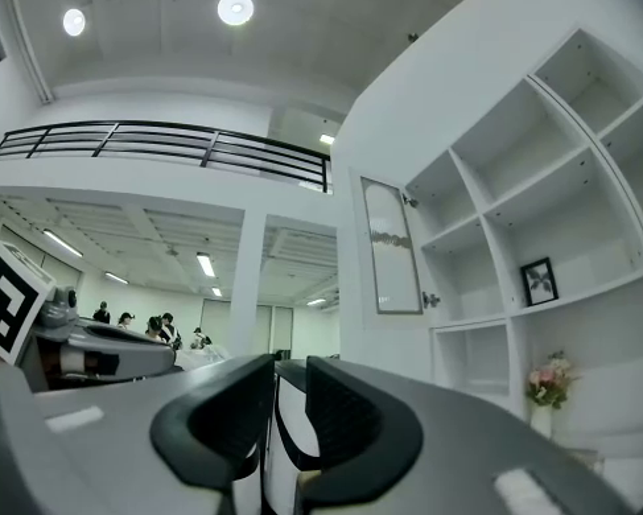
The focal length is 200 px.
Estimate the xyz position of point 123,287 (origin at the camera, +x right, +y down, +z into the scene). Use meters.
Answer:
(-6.128, 0.939, 4.377)

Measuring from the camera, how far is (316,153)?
8.606 feet

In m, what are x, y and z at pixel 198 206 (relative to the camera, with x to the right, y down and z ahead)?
(-1.153, -0.495, 1.639)

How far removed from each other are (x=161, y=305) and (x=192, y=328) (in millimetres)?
1213

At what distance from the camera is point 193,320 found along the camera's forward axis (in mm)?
5202

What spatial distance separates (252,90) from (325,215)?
2686 millimetres

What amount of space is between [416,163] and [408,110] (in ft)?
1.48

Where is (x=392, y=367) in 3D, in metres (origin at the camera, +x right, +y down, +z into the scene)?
(0.439, 0.648, 1.088)

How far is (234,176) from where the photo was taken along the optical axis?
5.873 feet

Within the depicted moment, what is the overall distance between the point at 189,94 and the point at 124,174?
230.8 cm

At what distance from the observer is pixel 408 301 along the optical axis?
0.67 meters

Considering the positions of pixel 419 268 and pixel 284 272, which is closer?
pixel 419 268

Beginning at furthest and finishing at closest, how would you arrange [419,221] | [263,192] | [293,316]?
[293,316] → [263,192] → [419,221]

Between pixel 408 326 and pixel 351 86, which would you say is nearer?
pixel 408 326

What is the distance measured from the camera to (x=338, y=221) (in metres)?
2.08

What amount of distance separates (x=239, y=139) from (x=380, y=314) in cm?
270.9

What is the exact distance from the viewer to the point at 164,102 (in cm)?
216.4

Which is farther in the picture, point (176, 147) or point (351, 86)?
point (351, 86)

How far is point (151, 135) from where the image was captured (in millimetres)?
1778

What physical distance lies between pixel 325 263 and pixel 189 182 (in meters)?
2.41

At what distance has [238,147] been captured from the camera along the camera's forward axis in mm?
2199

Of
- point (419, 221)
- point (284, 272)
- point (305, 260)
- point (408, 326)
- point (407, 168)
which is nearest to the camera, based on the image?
point (408, 326)

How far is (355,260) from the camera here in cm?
167.5
